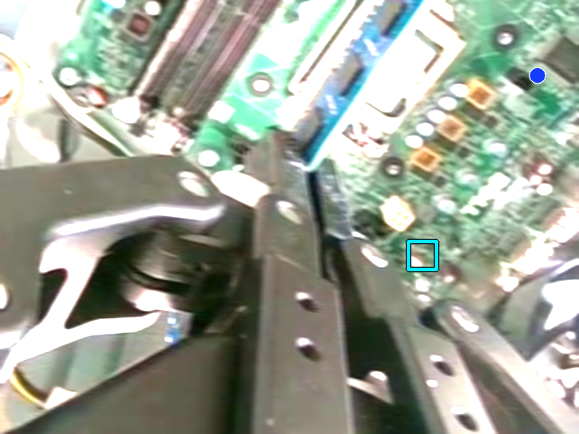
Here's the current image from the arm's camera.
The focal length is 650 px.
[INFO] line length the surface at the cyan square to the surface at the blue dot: 0.102 m
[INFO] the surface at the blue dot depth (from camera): 0.289 m
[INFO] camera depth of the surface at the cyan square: 0.335 m
